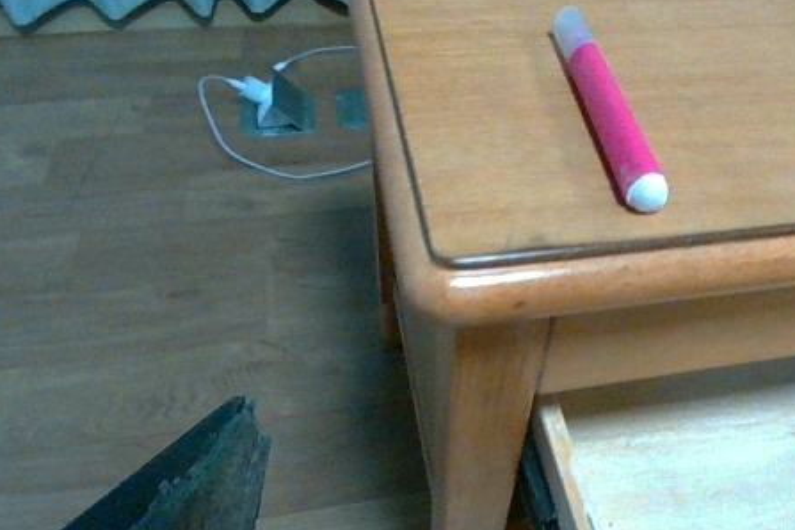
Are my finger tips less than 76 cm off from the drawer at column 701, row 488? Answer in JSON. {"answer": true}
